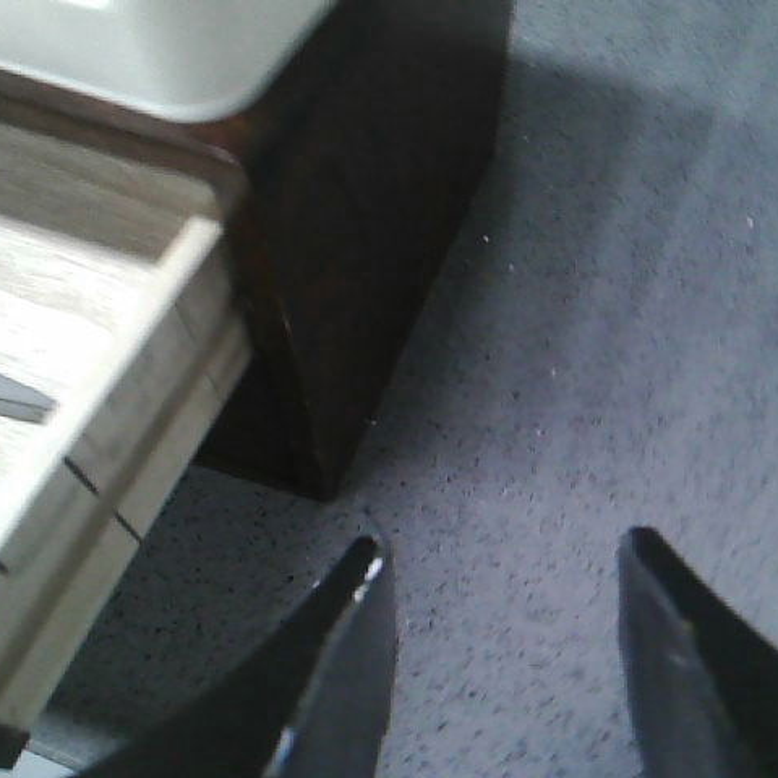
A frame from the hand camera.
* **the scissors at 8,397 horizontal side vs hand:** Left
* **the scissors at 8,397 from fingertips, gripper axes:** 5.8 inches left / 0.8 inches down / 4.9 inches forward
